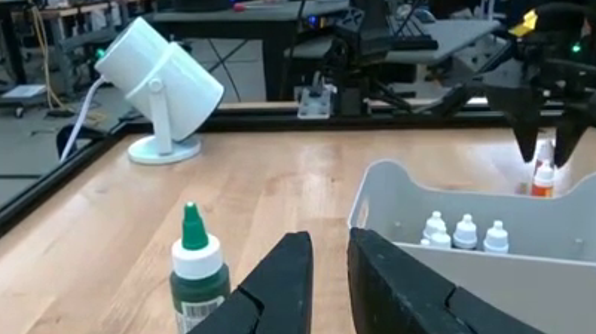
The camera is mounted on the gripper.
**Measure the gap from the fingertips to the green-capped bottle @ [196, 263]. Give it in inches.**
6.4 inches

